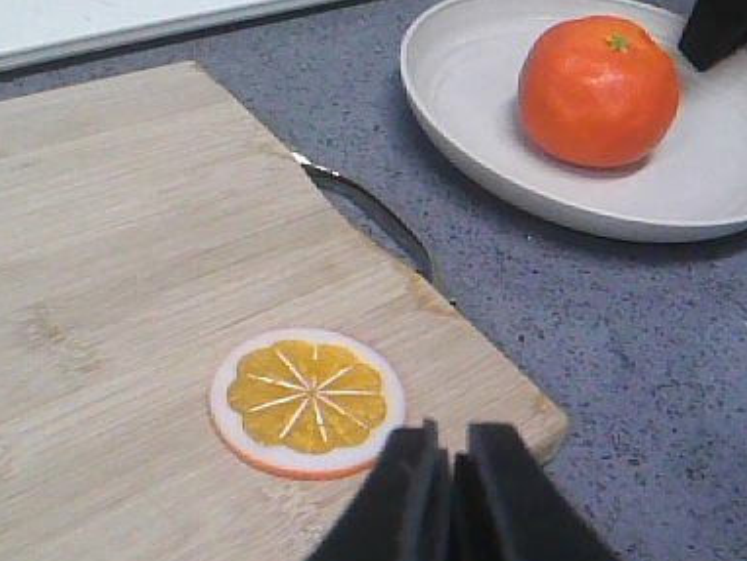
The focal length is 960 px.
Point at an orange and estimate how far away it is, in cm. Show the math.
Pixel: (599, 85)
Edges: (519, 91), (679, 91)
Span in the image = 679 - 519 = 160 px
Real span ~ 7.2 cm
Depth = focal length * real span / span in the image = 960 * 7.2 / 160 = 43.2 cm
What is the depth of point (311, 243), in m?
0.35
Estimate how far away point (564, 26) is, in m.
0.44
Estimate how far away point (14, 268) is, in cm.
31.7
